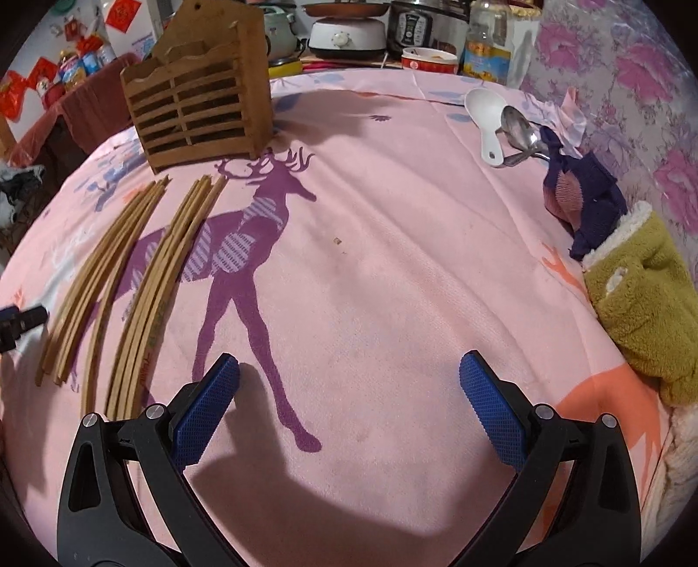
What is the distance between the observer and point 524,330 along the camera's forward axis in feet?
0.371

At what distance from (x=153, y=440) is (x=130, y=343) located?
93mm

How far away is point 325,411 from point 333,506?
1.60 inches

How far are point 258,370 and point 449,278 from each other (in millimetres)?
102

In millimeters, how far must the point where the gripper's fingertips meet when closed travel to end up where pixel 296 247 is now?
64

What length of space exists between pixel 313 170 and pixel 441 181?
0.097m

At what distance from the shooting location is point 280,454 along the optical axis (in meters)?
0.087

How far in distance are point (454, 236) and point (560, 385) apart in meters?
0.104

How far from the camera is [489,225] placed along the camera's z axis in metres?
0.155

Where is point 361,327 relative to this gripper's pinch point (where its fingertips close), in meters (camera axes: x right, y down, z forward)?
(0.004, -0.015, -0.011)

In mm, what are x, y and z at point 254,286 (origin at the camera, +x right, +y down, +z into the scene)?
(-49, 4, 134)

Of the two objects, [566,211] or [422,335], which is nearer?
[422,335]

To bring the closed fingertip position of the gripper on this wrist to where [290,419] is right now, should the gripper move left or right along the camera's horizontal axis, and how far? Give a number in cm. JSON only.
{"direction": "left", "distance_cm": 2.5}

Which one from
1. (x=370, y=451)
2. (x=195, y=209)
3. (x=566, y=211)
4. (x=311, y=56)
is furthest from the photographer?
(x=311, y=56)

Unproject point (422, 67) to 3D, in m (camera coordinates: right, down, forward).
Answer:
(0.141, -0.407, 0.385)

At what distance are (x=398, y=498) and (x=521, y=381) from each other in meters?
0.074

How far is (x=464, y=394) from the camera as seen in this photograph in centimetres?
9.9

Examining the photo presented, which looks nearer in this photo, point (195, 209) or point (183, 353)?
point (183, 353)

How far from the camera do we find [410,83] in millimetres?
350

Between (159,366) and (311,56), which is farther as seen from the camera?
(311,56)

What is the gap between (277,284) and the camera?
0.438 feet

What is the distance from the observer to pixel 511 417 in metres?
0.063

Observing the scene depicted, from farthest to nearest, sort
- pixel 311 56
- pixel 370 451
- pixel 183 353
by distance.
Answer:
pixel 311 56
pixel 183 353
pixel 370 451

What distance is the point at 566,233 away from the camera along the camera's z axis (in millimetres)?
156

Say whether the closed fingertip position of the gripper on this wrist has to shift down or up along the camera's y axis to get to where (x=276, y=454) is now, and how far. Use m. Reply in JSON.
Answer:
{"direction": "down", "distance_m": 0.033}

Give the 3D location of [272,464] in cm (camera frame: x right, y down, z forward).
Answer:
(-3.1, 7.3, 8.4)

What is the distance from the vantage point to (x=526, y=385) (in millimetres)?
96
